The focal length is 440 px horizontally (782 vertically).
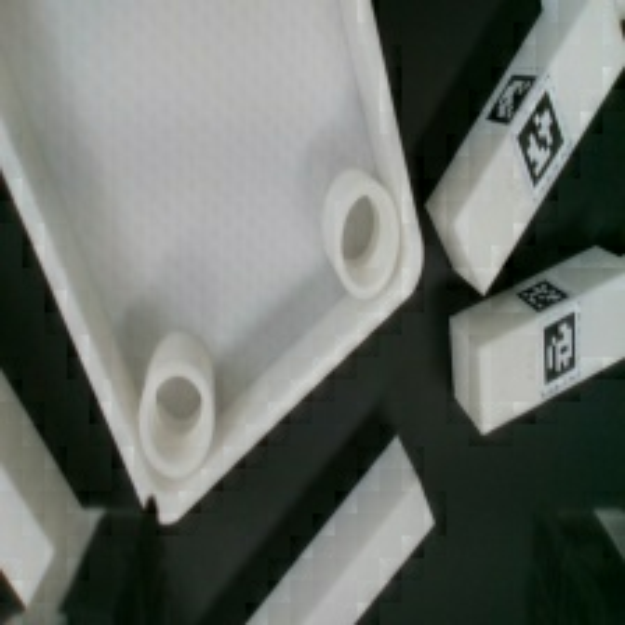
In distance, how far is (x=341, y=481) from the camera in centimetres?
26.4

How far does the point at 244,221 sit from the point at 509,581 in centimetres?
23.4

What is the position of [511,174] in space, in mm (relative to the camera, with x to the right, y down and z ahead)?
(98, -38, 223)

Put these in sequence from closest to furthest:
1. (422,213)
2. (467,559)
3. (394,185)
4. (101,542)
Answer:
(101,542) < (394,185) < (422,213) < (467,559)

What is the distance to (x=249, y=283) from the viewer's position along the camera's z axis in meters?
0.23

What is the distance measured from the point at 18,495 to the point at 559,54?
27.8cm

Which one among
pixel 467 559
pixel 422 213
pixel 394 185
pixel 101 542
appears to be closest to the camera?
pixel 101 542

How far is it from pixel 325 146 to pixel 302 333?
0.06 m

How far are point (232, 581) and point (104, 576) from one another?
0.20m

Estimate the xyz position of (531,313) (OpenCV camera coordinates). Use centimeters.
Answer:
(11.9, 0.2, 24.6)

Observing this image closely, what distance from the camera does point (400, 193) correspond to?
8.33 inches

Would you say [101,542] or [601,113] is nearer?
[101,542]

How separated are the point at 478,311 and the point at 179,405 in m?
0.17

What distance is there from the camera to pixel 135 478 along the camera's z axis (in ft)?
0.68

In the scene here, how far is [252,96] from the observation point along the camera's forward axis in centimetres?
21.3

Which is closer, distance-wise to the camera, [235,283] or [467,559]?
[235,283]

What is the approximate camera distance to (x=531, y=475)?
29.9cm

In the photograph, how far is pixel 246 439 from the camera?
0.704 feet

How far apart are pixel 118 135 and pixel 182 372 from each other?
0.07 meters

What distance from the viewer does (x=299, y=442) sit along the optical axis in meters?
0.25

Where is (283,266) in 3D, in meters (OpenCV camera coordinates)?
(-0.018, -0.012, 0.231)

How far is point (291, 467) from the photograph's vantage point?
0.26 metres

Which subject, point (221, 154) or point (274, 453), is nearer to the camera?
point (221, 154)
